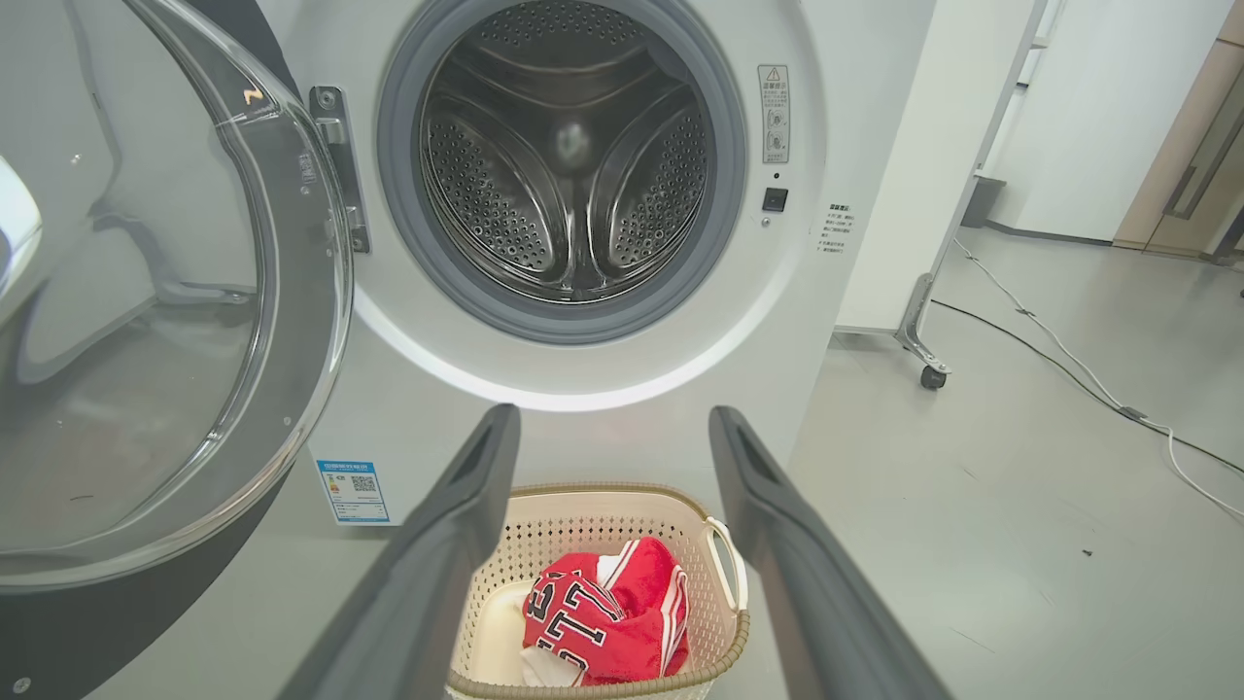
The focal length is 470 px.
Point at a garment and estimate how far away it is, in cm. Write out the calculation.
Location: (606, 601)
Edges: (525, 619), (687, 604)
Size in the image = √((687 - 525)² + (619 - 604)²) = 163 px
True size ≈ 16.8 cm
Distance from the camera = focal length × true size / size in the image = 470 × 16.8 / 163 = 48.4 cm
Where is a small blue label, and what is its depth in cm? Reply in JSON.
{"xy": [352, 482], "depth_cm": 57.2}
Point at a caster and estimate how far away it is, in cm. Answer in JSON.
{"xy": [930, 377], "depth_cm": 112.9}
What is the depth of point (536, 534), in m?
0.56
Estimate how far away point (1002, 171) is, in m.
2.81
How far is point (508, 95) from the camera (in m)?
0.69
